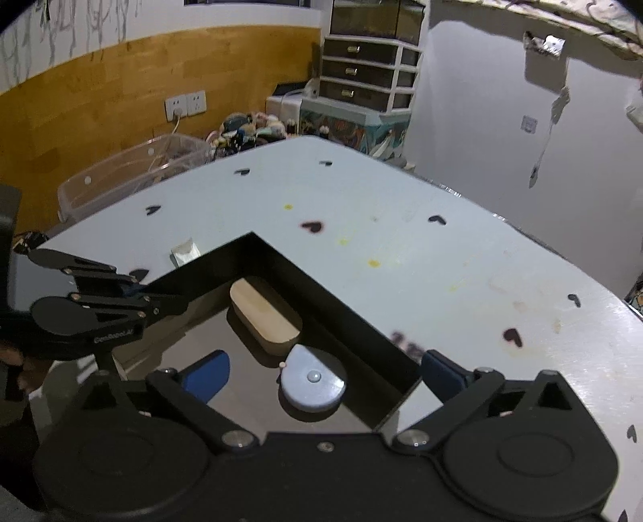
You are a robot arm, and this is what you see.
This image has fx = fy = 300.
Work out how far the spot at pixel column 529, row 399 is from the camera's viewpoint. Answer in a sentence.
The camera is 64mm from the spot at pixel column 529, row 399.
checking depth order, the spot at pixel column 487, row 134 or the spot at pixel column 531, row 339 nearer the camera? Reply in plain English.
The spot at pixel column 531, row 339, by the look of it.
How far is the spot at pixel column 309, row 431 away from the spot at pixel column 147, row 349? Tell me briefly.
Approximately 170mm.
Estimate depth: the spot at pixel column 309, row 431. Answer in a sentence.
I'd estimate 211mm.
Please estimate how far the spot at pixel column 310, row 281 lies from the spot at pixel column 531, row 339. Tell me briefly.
Roughly 267mm.
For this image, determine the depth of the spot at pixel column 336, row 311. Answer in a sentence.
Its depth is about 227mm.
